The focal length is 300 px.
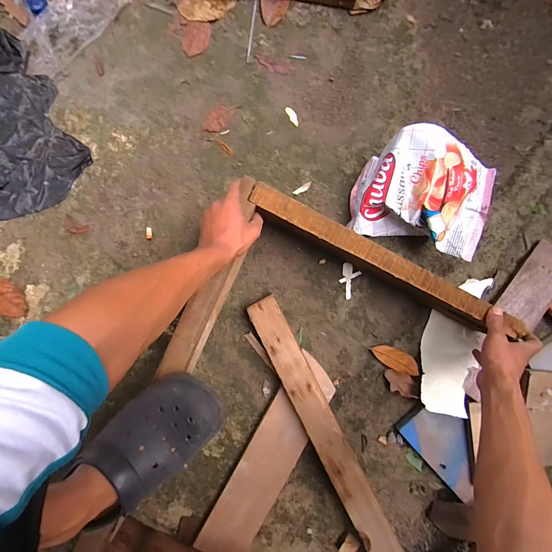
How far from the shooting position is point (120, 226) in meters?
0.586

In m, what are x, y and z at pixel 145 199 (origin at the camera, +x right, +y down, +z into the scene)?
(-0.257, -0.150, 0.587)

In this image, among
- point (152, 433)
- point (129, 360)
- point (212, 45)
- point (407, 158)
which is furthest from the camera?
point (212, 45)

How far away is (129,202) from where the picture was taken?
1.920 feet

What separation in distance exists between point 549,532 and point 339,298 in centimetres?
40.1

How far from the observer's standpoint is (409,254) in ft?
1.995

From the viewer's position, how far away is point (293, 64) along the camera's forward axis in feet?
1.942

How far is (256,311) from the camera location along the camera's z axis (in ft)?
1.836

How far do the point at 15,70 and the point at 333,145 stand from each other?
624mm

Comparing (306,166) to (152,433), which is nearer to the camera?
(152,433)

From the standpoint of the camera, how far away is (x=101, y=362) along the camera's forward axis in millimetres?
212

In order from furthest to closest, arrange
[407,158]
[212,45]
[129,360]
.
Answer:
[212,45] > [407,158] > [129,360]

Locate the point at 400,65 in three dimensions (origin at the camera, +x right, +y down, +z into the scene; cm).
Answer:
(24.8, -42.0, 59.5)

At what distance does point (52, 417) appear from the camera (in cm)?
16.4

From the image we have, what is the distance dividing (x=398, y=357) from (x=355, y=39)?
0.644 meters

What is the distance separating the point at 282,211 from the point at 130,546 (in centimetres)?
65.1

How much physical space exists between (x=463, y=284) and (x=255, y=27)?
0.653 metres

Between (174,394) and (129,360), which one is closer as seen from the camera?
(129,360)

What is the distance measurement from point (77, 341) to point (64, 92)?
1.999 feet

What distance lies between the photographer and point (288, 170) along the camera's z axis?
1.943ft

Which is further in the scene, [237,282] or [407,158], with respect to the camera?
[237,282]

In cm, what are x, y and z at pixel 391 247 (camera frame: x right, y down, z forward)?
(23.4, -5.8, 60.7)

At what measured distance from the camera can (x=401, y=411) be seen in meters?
0.621
